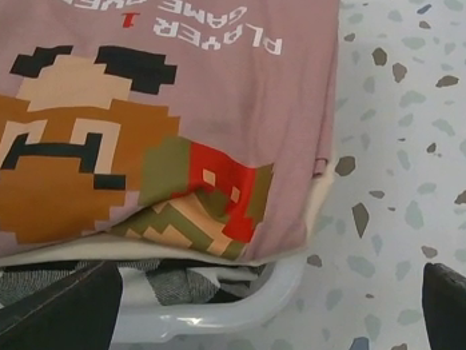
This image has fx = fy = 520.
[request] What's the horizontal offset of the pink cloth at (32,36) from the tool tip in this view (inches)?
[reply] 5.1 to the left
[request] Compute the distance along the gripper's forward axis from the finger tips to the pink cloth at (32,36). Measure in inches.
[reply] 6.3
